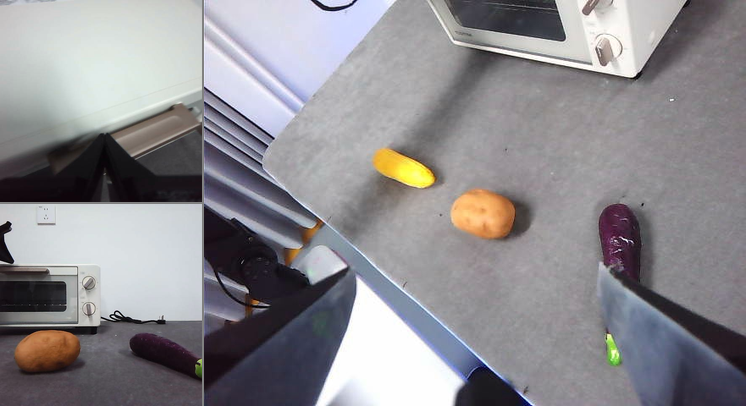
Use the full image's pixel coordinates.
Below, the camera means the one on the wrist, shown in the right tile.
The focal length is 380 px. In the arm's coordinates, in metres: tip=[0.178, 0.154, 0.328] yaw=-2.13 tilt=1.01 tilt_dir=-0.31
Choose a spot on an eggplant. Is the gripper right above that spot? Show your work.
Eggplant: pixel (619, 241)
Going straight down, the gripper lands at: (593, 395)
Gap right in the picture ~ 0.055 m
Gap up in the picture ~ 0.137 m
Picture right, in the arm's axes = (cos(yaw), sin(yaw)) = (cos(-2.13), sin(-2.13)) = (-0.531, -0.848)
Picture up, in the arm's axes = (-sin(yaw), cos(yaw)) = (0.848, -0.531)
Move = gap right * picture right + gap up * picture up = 0.055 * (-0.531, -0.848) + 0.137 * (0.848, -0.531) = (0.087, -0.119) m
Target = tip + move = (0.178, 0.154) + (0.087, -0.119) = (0.265, 0.035) m
Length of the move = sqrt(0.087**2 + (-0.119)**2) = 0.147 m
Lined up (within 0.02 m)? 0.147 >= 0.02, so no
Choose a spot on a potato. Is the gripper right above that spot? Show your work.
Potato: pixel (482, 214)
Going straight down, the gripper lands at: (593, 395)
Gap right in the picture ~ -0.098 m
Gap up in the picture ~ 0.198 m
Picture right, in the arm's axes = (cos(yaw), sin(yaw)) = (cos(-2.13), sin(-2.13)) = (-0.531, -0.848)
Picture up, in the arm's axes = (-sin(yaw), cos(yaw)) = (0.848, -0.531)
Move = gap right * picture right + gap up * picture up = -0.098 * (-0.531, -0.848) + 0.198 * (0.848, -0.531) = (0.220, -0.022) m
Target = tip + move = (0.178, 0.154) + (0.220, -0.022) = (0.398, 0.132) m
Length of the move = sqrt(0.220**2 + (-0.022)**2) = 0.221 m
Lined up (within 0.02 m)? 0.221 >= 0.02, so no
